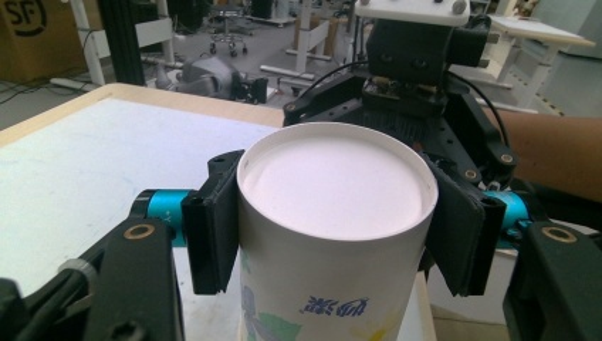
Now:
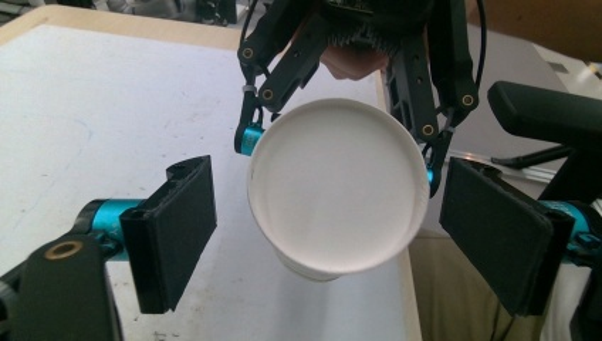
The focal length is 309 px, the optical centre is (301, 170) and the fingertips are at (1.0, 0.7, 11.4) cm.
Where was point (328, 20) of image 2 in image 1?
[360, 104]
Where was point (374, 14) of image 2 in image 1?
[400, 101]
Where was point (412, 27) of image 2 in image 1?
[432, 112]
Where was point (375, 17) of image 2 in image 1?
[400, 104]
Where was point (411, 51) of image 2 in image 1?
[436, 126]
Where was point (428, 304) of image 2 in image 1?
out of view
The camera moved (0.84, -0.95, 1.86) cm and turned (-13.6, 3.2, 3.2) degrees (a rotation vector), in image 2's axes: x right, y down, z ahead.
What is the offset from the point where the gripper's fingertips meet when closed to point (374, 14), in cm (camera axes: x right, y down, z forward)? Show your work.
Match in image 1: (400, 101)
Lens distortion: small
With the camera's turn undone = (400, 101) rotated by (13.6, -3.2, -3.2) degrees = (383, 14)
Disparity in x = 383 - 374 = 9 px, too small to triangulate
Estimated depth ≈ 13.9 cm
Right of the camera = (x - centre x) * depth / focal length = (374 - 301) * 13.9 / 309 = 3.3 cm
Down from the camera = (y - centre y) * depth / focal length = (14 - 170) * 13.9 / 309 = -7.0 cm
Offset = (right, down, depth) - fingertips = (3.3, -7.0, 13.9) - (1.0, 0.7, 11.4) = (2.3, -7.7, 2.5) cm
Would the fingertips close on that exact spot? no
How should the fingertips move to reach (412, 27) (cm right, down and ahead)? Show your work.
Match in image 1: (432, 112)
Lens distortion: small
With the camera's turn undone = (432, 112) rotated by (13.6, -3.2, -3.2) degrees = (416, 26)
Disparity in x = 416 - 412 = 4 px, too small to triangulate
Estimated depth ≈ 14.2 cm
Right of the camera = (x - centre x) * depth / focal length = (412 - 301) * 14.2 / 309 = 5.1 cm
Down from the camera = (y - centre y) * depth / focal length = (27 - 170) * 14.2 / 309 = -6.6 cm
Offset = (right, down, depth) - fingertips = (5.1, -6.6, 14.2) - (1.0, 0.7, 11.4) = (4.1, -7.3, 2.8) cm
Would the fingertips close on that exact spot? no
